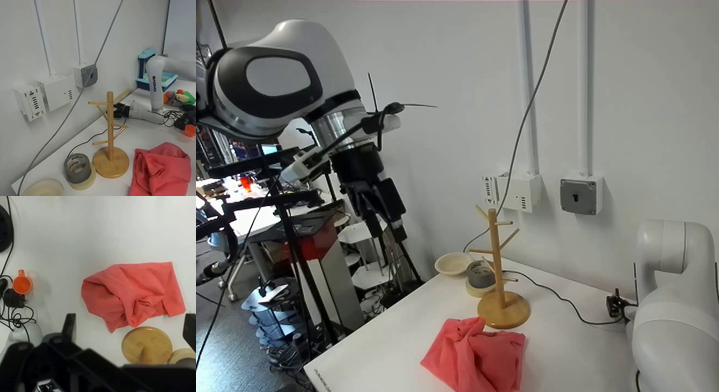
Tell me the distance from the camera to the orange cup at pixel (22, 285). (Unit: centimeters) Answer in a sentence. In this image, the depth of the orange cup at pixel (22, 285) is roughly 63.8 cm.
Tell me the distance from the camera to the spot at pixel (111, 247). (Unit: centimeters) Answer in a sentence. In this image, the depth of the spot at pixel (111, 247) is roughly 58.0 cm.
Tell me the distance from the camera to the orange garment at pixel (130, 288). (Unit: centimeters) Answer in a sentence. In this image, the depth of the orange garment at pixel (130, 288) is roughly 52.0 cm.
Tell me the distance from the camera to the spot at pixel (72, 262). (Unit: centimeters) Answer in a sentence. In this image, the depth of the spot at pixel (72, 262) is roughly 62.0 cm.
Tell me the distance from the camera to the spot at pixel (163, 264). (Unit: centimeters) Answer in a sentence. In this image, the depth of the spot at pixel (163, 264) is roughly 55.2 cm.
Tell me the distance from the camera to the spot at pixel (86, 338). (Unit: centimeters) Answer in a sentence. In this image, the depth of the spot at pixel (86, 338) is roughly 72.9 cm.
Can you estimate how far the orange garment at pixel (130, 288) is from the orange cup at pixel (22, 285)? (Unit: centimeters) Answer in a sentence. Between the orange cup at pixel (22, 285) and the orange garment at pixel (130, 288), the distance is 35.1 cm.
